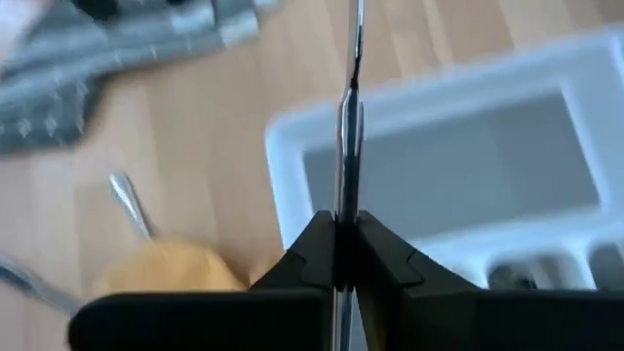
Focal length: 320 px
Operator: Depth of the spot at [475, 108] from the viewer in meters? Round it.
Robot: 0.25 meters
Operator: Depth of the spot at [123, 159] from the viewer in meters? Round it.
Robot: 0.31 meters
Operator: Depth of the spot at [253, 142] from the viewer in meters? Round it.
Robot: 0.29 meters
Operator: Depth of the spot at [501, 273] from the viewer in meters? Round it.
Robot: 0.20 meters
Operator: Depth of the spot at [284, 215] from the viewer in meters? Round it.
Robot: 0.23 meters
